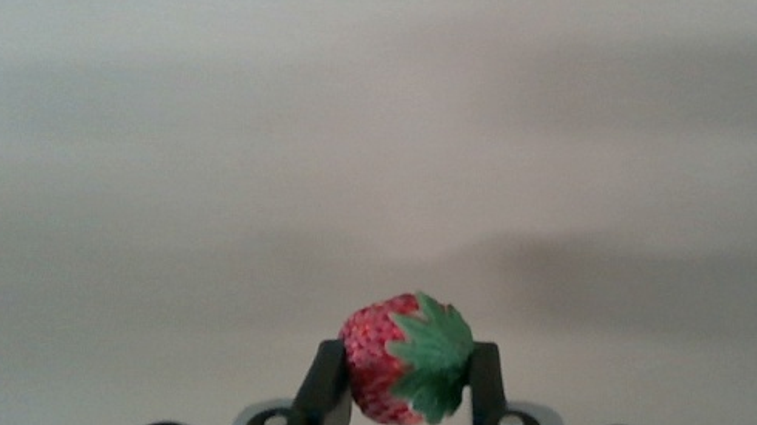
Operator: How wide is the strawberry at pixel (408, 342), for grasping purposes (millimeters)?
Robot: 31 millimeters
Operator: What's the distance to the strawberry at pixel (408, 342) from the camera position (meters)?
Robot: 0.144 meters
